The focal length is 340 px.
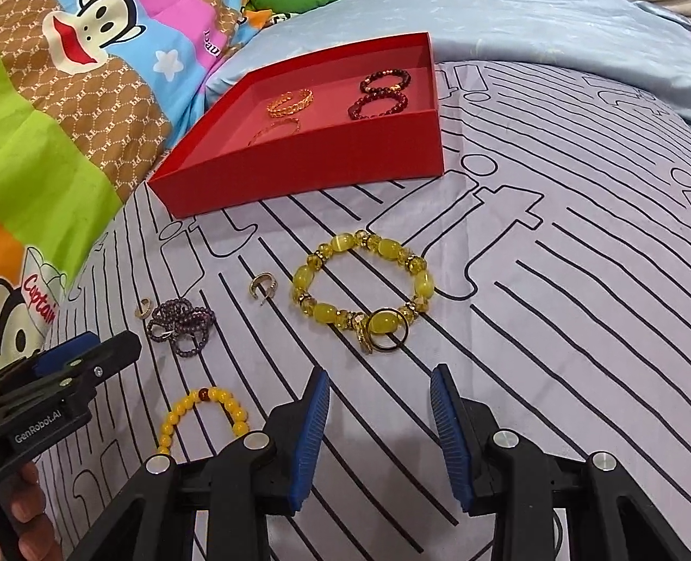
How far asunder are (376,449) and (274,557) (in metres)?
0.072

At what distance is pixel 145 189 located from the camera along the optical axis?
0.365m

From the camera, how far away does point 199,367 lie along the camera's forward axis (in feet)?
0.600

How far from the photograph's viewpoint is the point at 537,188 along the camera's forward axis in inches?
7.23

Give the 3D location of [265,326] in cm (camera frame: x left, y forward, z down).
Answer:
(4.5, 18.5, 2.6)

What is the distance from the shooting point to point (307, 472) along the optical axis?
0.078 metres

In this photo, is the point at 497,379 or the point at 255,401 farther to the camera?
the point at 255,401

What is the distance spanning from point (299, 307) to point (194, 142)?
0.235 m

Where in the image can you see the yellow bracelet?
(362, 288)

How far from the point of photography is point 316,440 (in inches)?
3.76

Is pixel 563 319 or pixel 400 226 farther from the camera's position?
pixel 400 226

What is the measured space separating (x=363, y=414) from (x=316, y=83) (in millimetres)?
399

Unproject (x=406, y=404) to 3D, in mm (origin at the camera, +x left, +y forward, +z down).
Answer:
(-26, 138, 54)

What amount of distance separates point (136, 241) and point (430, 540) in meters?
0.345

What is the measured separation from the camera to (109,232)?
0.335 meters

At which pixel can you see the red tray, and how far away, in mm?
(313,168), 221 mm

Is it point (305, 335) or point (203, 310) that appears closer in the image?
point (305, 335)

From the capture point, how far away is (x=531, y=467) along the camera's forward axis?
5.9 cm

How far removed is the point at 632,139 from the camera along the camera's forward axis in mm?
188
